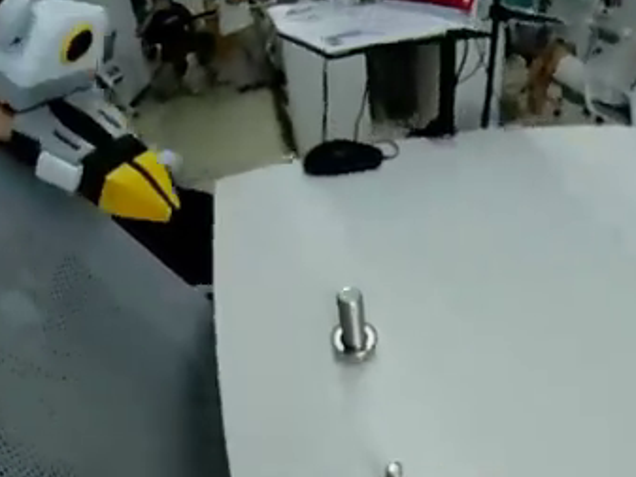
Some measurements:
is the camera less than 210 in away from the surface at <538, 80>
yes

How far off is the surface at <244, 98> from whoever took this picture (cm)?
377.5

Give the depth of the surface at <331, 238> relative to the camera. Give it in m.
0.453

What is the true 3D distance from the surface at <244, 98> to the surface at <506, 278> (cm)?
381.5

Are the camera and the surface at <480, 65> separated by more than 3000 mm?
no

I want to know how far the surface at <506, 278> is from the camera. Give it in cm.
36.9

